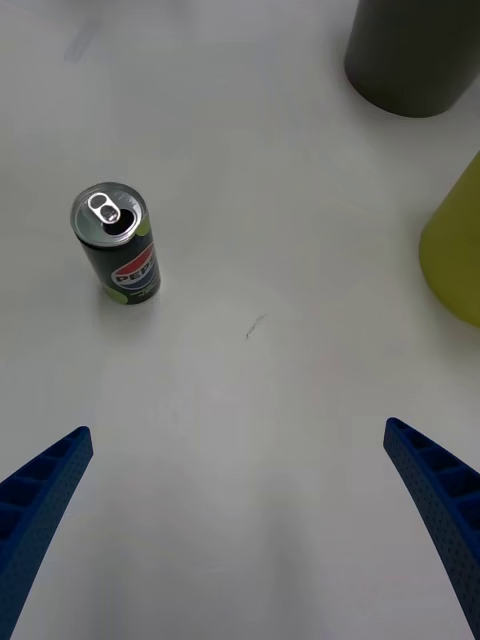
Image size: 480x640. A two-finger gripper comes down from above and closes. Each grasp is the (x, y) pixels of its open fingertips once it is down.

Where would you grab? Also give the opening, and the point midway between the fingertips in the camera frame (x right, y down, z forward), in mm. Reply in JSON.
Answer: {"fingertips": [[64, 249], [164, 226]], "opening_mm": 73, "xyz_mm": [-88, -63, 289]}

